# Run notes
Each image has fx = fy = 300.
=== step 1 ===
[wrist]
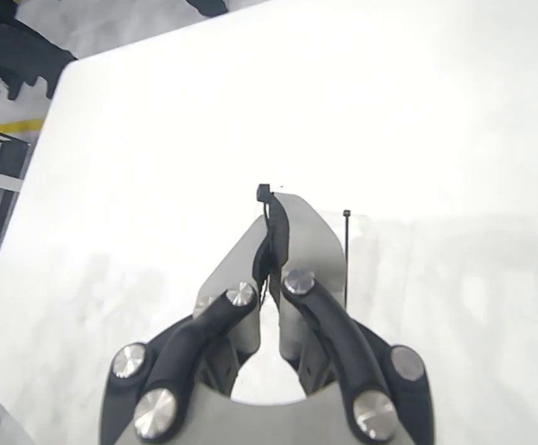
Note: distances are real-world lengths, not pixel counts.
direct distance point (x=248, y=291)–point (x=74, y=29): 2.57 m
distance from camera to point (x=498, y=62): 0.20 m
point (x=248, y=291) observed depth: 0.08 m
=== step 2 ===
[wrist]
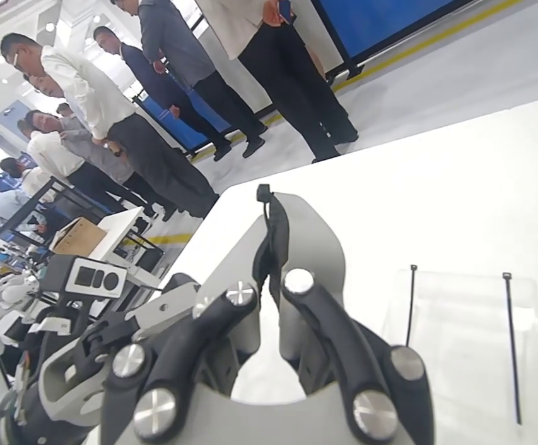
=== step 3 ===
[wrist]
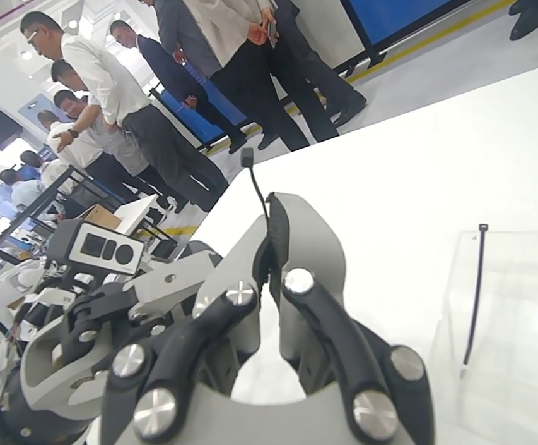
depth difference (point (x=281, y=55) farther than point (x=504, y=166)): 1.17 m
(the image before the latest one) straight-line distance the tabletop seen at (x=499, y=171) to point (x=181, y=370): 0.35 m
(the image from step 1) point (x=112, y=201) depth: 0.39 m
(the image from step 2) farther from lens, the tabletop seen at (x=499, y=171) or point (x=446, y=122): point (x=446, y=122)
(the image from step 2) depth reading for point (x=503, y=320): 0.22 m
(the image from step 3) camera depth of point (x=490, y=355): 0.18 m
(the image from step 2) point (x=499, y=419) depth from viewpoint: 0.19 m
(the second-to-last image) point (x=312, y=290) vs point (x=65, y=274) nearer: point (x=312, y=290)
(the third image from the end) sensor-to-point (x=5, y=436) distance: 1.72 m
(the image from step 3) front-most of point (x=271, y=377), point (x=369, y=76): point (x=271, y=377)
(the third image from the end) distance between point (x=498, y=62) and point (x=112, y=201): 0.43 m
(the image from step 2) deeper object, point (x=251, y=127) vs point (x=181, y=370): point (x=251, y=127)
